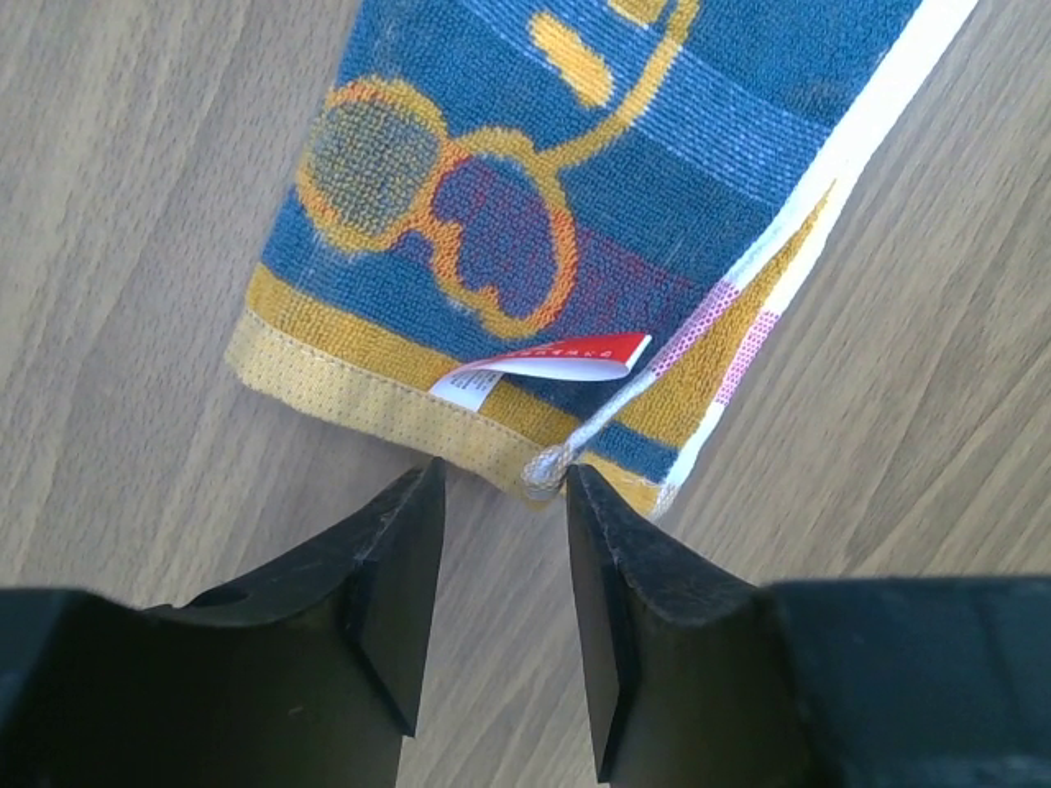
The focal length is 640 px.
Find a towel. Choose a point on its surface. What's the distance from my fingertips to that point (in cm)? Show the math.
Where the fingertips would meet: at (505, 473), depth ≈ 14.9 cm
Towel: at (527, 173), depth ≈ 16.0 cm
Forward = object depth − fingertip depth = 16.0 − 14.9 = 1.1 cm
Right of the fingertips ≈ 0.5 cm
Down from the fingertips ≈ -7.4 cm
Total distance = √(forward² + right² + down²) = √(1.1² + 0.5² + (-7.4)²) = 7.5 cm
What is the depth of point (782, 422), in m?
0.19
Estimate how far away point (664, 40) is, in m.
0.16
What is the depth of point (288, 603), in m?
0.07
